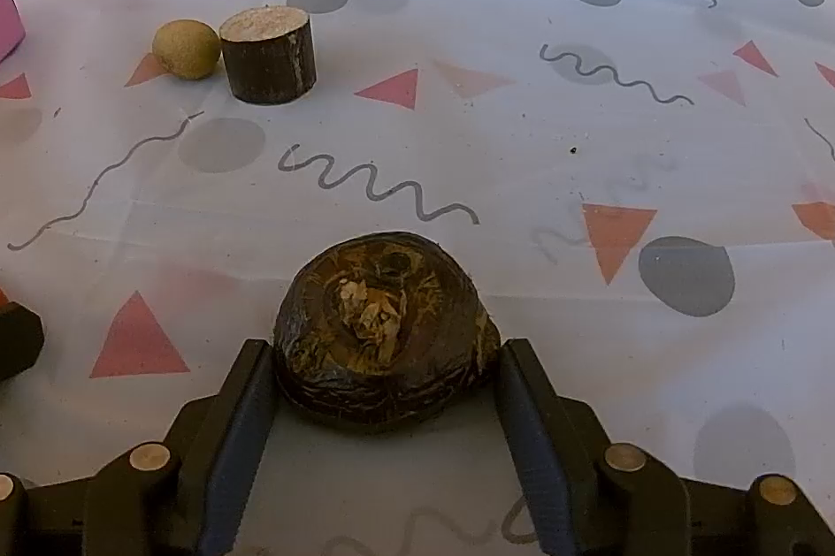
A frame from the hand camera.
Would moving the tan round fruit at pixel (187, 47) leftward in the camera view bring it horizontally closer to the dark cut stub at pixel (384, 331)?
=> no
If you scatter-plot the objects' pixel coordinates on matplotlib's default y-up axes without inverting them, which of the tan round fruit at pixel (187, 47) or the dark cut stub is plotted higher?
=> the dark cut stub
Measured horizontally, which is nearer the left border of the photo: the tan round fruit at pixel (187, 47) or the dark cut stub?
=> the tan round fruit
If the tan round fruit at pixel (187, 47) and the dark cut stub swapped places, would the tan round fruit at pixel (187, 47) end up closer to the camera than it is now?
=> yes
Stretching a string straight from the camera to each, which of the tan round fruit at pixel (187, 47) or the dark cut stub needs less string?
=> the dark cut stub
